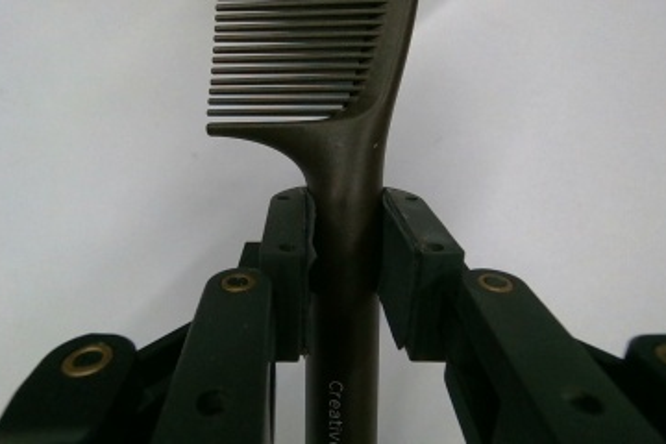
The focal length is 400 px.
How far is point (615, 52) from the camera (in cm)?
19.9
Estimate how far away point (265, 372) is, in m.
0.054
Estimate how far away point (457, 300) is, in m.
0.075
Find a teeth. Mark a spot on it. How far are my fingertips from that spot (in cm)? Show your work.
Where the fingertips would meet: pixel (352, 229), depth ≈ 11.2 cm
Teeth: pixel (293, 60), depth ≈ 9.3 cm
Forward = object depth - fingertip depth = 9.3 - 11.2 = -1.9 cm
Right of the fingertips ≈ -1.5 cm
Down from the fingertips ≈ -3.9 cm
Total distance = √(forward² + right² + down²) = √((-1.9)² + (-1.5)² + (-3.9)²) = 4.6 cm
